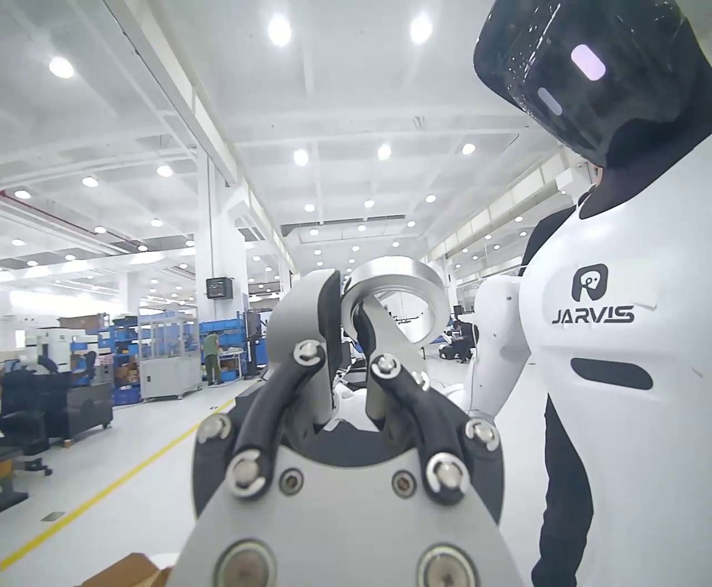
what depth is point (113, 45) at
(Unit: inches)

about 114.3 in

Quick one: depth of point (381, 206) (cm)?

about 758.4 cm

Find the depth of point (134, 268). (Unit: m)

about 6.999 m

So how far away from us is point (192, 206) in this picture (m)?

about 6.106 m

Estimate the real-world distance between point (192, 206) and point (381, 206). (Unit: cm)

about 485.0 cm

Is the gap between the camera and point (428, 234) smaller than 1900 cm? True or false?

true

